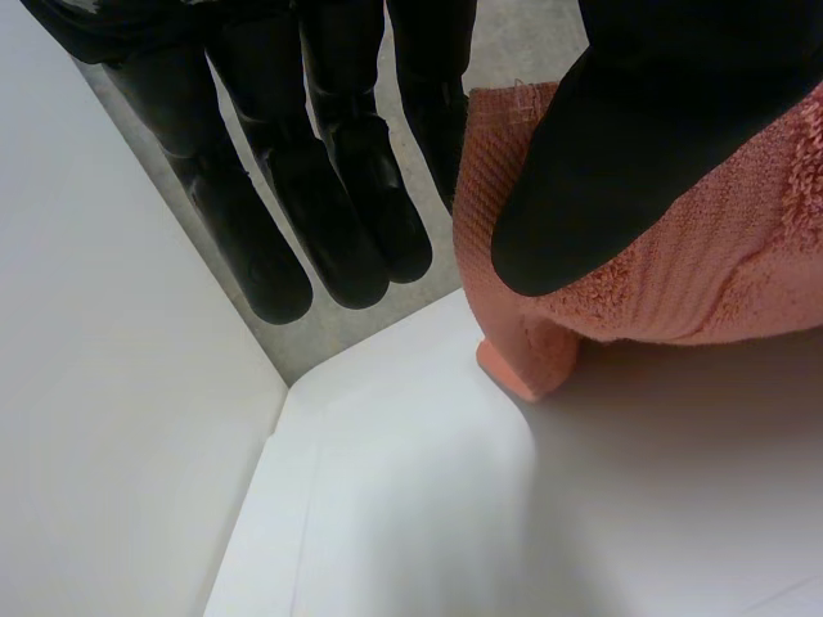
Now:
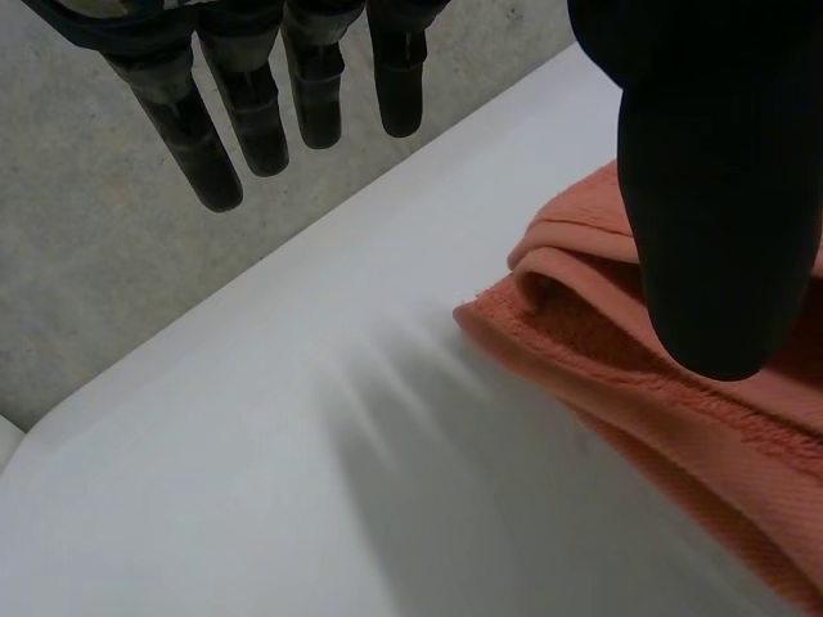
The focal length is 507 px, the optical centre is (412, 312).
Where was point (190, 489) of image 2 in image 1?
[526, 421]
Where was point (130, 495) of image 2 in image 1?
[454, 425]
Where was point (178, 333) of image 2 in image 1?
[427, 320]
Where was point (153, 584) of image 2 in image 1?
[526, 479]
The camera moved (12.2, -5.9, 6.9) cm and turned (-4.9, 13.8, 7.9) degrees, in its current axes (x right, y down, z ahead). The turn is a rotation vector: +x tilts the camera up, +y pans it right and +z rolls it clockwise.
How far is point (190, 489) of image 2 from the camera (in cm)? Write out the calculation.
In image 1: (526, 421)
Lens distortion: small
Corrected for the turn = (526, 421) rotated by (4.9, -13.8, -7.9) degrees = (412, 366)
Disparity in x = 412 - 190 = 222 px
Pixels from centre = 412 - 412 = 0 px
Depth = (focal length × move right - pixels from centre × move ahead) / disparity = (507 × 12.2 - 0 × 6.9) / 222 = (6185.4 - 0) / 222 = 6185.4 / 222 = 27.9 cm
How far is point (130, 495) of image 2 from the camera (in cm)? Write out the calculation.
In image 1: (454, 425)
Lens distortion: small
Corrected for the turn = (454, 425) rotated by (4.9, -13.8, -7.9) degrees = (344, 382)
Disparity in x = 344 - 130 = 214 px
Pixels from centre = 344 - 412 = -68 px
Depth = (focal length × move right - pixels from centre × move ahead) / disparity = (507 × 12.2 - (-68) × 6.9) / 214 = (6185.4 - (-469.2)) / 214 = 6654.6 / 214 = 31.1 cm
